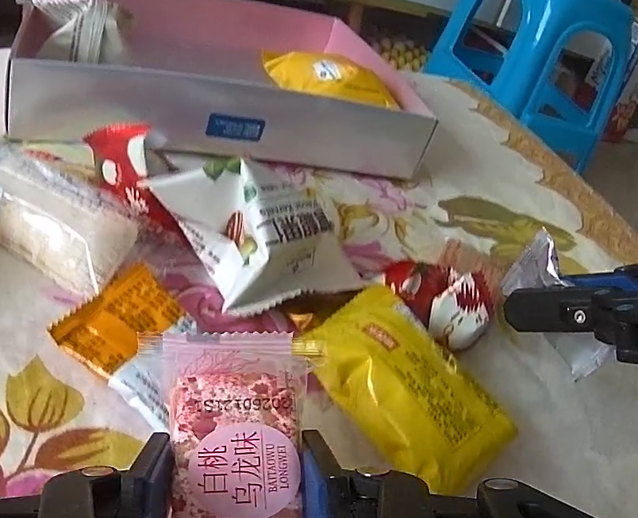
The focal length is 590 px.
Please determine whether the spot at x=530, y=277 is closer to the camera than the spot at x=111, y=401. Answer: no
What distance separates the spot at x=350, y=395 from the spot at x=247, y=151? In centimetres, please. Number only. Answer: 17.6
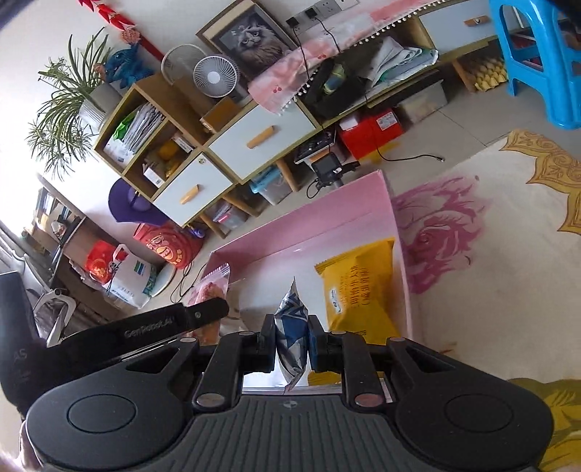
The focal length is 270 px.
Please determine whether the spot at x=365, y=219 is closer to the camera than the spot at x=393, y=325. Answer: no
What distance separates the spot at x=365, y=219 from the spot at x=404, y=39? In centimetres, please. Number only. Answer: 92.3
